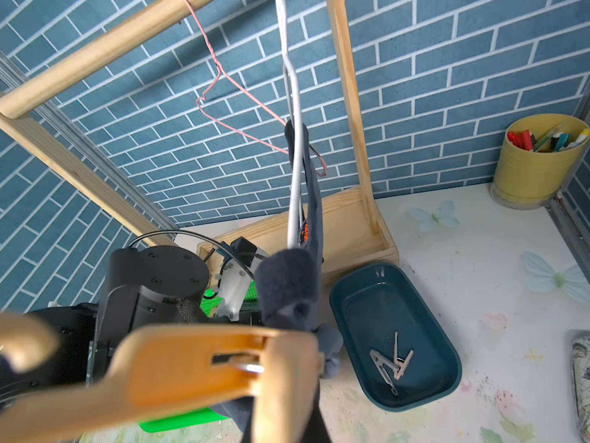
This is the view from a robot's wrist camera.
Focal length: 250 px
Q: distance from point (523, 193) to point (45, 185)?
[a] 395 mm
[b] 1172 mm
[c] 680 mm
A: [b] 1172 mm
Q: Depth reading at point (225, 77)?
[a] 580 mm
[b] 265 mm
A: [a] 580 mm
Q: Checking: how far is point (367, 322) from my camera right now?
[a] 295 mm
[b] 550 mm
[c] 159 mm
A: [b] 550 mm
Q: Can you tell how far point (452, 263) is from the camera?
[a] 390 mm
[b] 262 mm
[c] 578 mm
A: [c] 578 mm
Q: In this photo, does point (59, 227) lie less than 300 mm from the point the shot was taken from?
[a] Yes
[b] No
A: [b] No
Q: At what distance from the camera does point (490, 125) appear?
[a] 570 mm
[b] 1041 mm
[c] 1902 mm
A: [a] 570 mm
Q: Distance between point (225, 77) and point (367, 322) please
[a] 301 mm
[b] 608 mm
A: [b] 608 mm
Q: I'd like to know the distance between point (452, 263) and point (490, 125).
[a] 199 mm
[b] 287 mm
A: [b] 287 mm
